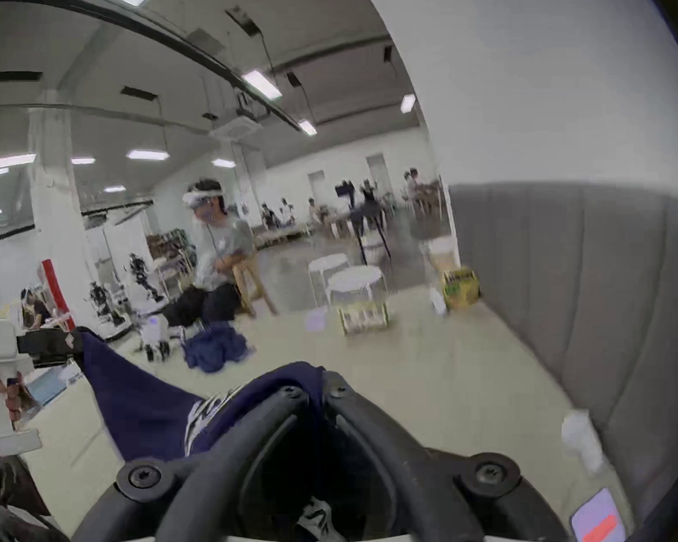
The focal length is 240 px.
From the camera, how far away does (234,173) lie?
325.63 inches

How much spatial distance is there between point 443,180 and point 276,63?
561.4 centimetres

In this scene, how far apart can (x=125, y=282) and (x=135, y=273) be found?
1.343 feet

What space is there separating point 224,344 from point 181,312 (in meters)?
0.782

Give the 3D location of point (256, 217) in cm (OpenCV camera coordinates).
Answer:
(-306.6, -201.0, 863.8)

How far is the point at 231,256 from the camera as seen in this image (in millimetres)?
1447

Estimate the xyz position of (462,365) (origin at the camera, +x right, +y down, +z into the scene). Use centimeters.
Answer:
(29.6, 22.2, 50.7)

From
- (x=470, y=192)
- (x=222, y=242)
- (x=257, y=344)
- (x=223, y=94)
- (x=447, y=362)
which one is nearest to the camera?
(x=447, y=362)

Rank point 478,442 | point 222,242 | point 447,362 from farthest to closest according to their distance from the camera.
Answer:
1. point 222,242
2. point 447,362
3. point 478,442

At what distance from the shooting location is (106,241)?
11.078 feet

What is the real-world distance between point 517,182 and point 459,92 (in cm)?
48.9

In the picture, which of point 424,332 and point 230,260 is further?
point 230,260

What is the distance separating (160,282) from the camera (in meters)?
4.702

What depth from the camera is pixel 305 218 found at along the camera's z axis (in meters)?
8.426

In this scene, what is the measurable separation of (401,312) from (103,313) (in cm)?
416.2

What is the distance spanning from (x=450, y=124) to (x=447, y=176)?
1.034ft

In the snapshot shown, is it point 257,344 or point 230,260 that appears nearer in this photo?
point 257,344

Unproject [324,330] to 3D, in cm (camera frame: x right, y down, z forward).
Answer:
(-5.0, 21.2, 84.2)

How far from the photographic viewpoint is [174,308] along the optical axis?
132.5cm

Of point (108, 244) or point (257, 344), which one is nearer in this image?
point (257, 344)

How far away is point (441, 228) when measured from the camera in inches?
167.59

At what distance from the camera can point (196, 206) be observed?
4.211 ft

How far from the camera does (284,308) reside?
2.491 metres
